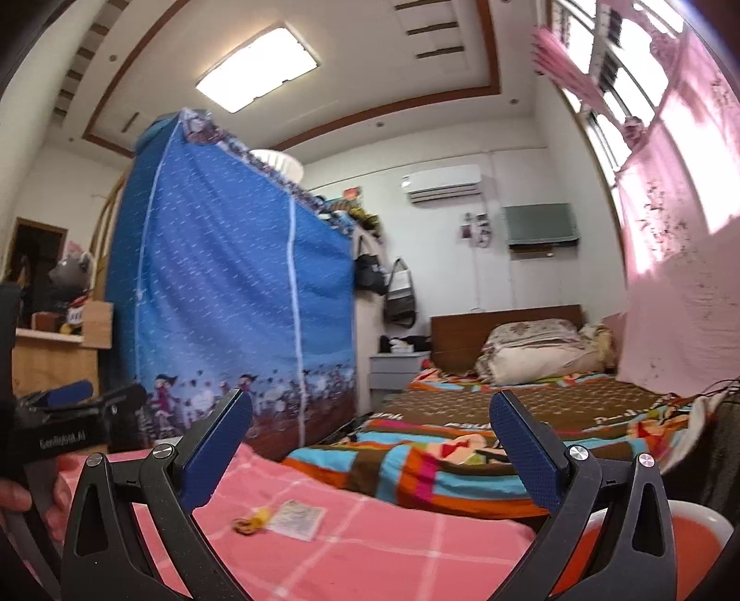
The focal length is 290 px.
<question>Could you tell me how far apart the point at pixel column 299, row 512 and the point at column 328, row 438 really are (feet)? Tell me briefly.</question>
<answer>Estimated: 4.5ft.</answer>
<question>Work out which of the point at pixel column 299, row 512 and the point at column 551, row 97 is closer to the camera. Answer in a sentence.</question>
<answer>The point at pixel column 299, row 512 is closer to the camera.</answer>
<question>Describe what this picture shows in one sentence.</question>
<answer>A bedroom seen past two dark gripper fingers, with a pink checked cloth in front, a bed with a colourful striped cover behind it, a large blue cloth cover on the left and pink curtains on the right.</answer>
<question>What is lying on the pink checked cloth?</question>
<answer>A small yellowish object and a pale, flat square item</answer>
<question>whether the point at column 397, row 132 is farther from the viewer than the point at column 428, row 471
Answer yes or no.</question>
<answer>Yes</answer>
